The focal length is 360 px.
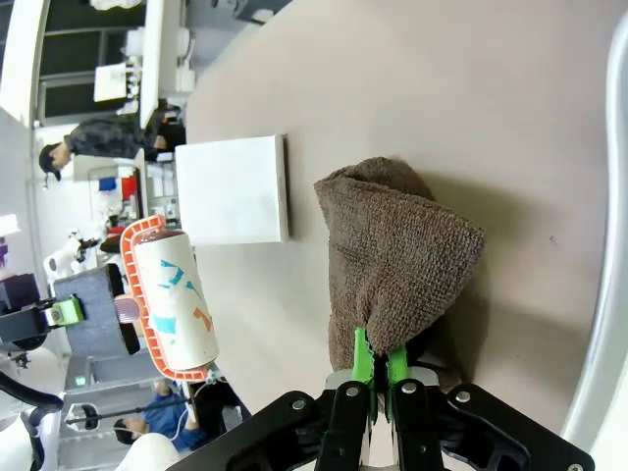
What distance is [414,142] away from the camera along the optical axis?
20.1cm

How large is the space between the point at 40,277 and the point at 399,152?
18.593 ft

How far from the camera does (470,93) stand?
0.529 feet

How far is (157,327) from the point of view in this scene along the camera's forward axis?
247mm

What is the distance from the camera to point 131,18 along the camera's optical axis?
4643 millimetres

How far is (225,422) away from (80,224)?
422.5 cm

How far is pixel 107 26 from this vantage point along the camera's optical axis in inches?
176.83

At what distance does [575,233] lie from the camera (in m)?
0.125

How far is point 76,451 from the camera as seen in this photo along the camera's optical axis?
9.891ft

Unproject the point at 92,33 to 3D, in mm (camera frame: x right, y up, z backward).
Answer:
(-3577, 3514, -4416)

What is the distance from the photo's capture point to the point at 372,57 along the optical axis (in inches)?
8.58

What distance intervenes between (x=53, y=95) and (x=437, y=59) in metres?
6.451

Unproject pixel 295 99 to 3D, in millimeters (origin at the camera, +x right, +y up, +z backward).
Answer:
(-12, 135, -313)

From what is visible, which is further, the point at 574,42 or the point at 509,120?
the point at 509,120

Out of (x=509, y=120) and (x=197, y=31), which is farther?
(x=197, y=31)

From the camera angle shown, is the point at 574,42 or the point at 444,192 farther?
the point at 444,192

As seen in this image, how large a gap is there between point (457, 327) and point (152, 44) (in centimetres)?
164.6
